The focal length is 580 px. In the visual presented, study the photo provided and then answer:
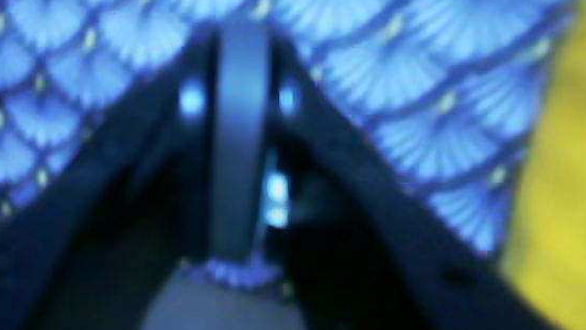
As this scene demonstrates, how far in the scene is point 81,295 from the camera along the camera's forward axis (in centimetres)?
6.9

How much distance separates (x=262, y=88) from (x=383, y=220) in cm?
3.4

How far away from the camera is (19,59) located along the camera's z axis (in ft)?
0.647

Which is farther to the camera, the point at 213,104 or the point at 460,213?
the point at 460,213

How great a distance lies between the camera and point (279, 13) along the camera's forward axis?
169 millimetres

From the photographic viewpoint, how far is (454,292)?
67mm

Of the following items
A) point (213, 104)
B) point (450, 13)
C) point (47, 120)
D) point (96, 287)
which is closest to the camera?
point (96, 287)

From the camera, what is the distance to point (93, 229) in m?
0.072

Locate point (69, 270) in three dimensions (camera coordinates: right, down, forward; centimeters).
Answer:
(-2.6, 1.2, 6.6)

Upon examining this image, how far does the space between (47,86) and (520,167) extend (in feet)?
0.516

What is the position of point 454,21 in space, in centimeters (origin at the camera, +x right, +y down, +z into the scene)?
(4.4, -4.0, 16.0)

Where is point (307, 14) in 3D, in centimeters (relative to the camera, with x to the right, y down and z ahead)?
(0.4, -4.5, 16.8)

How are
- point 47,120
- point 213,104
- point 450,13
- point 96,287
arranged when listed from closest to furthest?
point 96,287 → point 213,104 → point 450,13 → point 47,120

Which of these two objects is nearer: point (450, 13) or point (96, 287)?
point (96, 287)

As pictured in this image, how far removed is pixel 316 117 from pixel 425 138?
88mm

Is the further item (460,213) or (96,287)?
(460,213)

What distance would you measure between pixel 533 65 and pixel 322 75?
57 millimetres

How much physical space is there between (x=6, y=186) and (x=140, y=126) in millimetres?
160

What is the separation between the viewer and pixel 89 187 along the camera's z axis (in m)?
0.076

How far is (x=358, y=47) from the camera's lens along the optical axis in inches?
6.63

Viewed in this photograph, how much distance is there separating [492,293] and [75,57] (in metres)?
0.166

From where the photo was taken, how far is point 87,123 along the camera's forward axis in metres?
0.201

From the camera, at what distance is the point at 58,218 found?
70 mm
